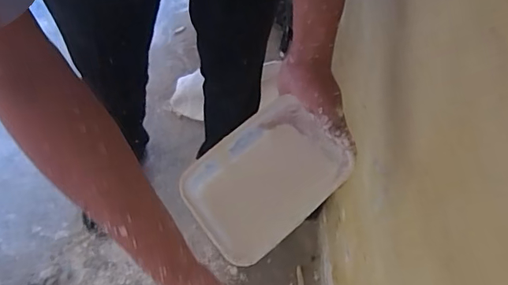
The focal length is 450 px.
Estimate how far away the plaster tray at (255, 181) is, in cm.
48.2
